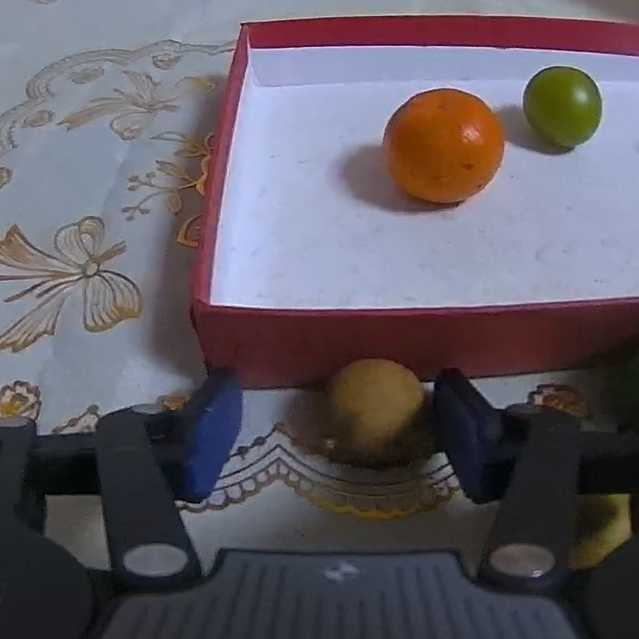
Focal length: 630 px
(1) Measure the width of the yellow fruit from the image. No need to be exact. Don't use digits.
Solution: two centimetres
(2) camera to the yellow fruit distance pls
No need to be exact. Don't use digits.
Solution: fourteen centimetres
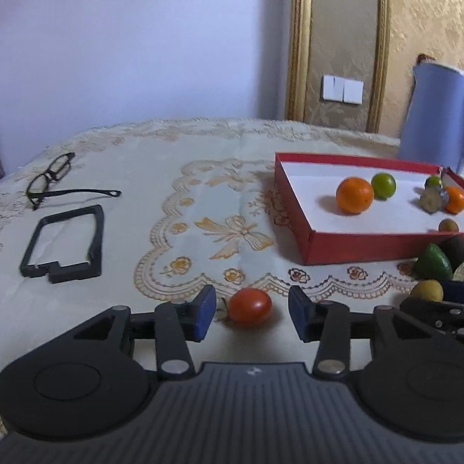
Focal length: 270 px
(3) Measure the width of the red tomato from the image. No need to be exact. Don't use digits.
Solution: three centimetres
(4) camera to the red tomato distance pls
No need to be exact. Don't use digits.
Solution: fifteen centimetres
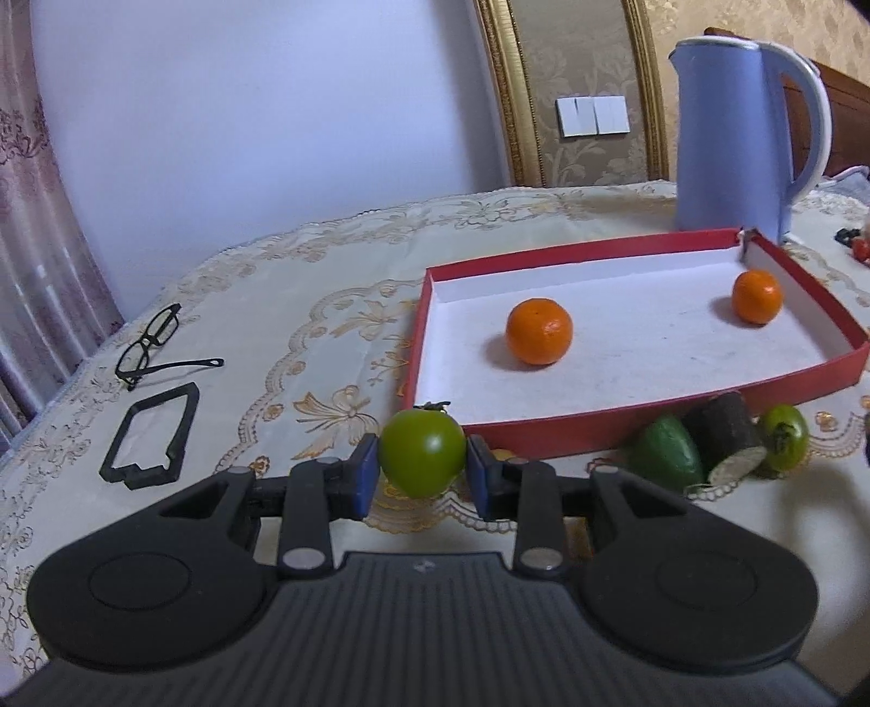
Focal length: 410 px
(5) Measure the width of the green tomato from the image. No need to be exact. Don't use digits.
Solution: three centimetres
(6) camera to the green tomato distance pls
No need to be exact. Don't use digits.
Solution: thirteen centimetres
